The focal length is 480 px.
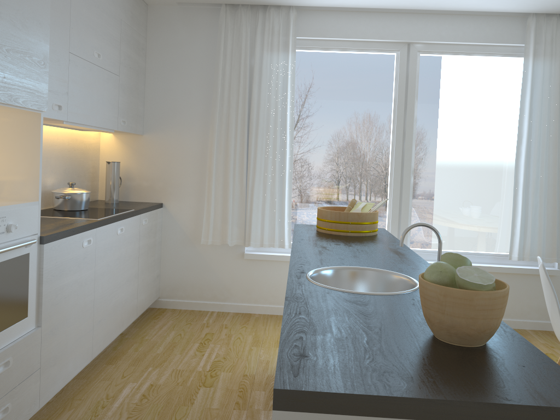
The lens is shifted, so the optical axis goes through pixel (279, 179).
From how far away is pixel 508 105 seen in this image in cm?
427

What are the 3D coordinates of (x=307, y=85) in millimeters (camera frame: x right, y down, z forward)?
(243, -842, 4342)

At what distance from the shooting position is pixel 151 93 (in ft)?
14.2

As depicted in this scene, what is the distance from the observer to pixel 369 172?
434cm

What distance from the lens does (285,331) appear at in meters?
1.16

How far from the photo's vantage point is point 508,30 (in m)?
4.16

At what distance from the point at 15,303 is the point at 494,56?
405 cm

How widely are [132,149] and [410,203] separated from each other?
2.53 metres

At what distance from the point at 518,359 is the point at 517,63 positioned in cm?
383

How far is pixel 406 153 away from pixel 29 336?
3.21 metres

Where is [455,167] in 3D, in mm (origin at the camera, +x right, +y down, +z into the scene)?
(1560, -105, 4307)

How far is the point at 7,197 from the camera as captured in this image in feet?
7.63

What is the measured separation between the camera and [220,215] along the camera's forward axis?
4.24 meters

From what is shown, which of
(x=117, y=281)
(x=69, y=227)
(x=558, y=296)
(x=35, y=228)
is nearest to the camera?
(x=35, y=228)

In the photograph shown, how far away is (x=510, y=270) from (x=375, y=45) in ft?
7.49

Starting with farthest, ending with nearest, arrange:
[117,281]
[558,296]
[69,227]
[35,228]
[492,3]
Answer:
[558,296], [492,3], [117,281], [69,227], [35,228]

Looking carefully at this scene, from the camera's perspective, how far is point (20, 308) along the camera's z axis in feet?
7.25

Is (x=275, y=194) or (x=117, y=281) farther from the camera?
(x=275, y=194)

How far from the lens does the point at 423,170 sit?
4.32 meters

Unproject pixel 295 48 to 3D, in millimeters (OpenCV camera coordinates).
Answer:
(136, -1143, 4221)

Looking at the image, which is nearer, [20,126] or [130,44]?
[20,126]

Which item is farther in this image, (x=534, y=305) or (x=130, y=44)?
(x=534, y=305)

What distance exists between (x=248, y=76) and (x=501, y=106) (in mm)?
2241
